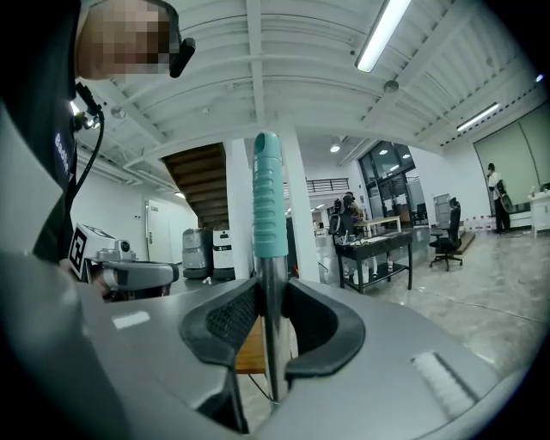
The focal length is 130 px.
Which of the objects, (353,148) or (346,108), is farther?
(353,148)

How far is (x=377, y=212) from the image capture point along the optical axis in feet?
18.91

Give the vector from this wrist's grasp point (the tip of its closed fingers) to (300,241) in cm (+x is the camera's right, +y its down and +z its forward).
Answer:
(29.9, 27.2, 135.2)

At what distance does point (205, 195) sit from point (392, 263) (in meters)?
3.68

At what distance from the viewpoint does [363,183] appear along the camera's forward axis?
250.88 inches

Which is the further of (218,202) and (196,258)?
(218,202)

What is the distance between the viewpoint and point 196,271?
2.26m

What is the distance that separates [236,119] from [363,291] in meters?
2.75

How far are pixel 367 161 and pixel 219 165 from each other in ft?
24.46

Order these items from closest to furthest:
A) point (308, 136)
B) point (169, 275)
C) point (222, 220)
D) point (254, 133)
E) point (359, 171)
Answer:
point (169, 275)
point (254, 133)
point (222, 220)
point (308, 136)
point (359, 171)

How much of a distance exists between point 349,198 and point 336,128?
1.62 meters

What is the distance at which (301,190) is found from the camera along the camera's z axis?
1535mm

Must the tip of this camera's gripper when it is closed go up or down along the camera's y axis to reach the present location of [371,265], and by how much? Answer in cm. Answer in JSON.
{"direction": "down", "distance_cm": 63.0}

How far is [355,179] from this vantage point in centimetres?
681.4

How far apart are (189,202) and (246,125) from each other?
2250 millimetres

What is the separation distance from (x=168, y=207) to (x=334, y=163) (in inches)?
343.75

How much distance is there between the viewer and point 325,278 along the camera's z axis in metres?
1.83

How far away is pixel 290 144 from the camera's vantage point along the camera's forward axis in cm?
161.0

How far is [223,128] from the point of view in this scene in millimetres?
1597

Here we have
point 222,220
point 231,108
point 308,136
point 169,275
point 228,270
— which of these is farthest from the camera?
point 308,136

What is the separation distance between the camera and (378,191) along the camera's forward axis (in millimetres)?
5600

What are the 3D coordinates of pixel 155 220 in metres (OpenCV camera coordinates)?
(-3.317, 0.187, 2.860)

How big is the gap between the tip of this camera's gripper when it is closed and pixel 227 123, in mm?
2153

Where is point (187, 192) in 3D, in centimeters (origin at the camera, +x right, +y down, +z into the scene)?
(-197.8, -49.2, 259.6)

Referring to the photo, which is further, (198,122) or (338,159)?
(338,159)

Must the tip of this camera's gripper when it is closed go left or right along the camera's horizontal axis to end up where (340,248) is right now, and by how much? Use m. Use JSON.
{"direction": "right", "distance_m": 0.841}

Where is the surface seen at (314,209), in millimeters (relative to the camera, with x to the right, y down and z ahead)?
(2451, -286, 7927)
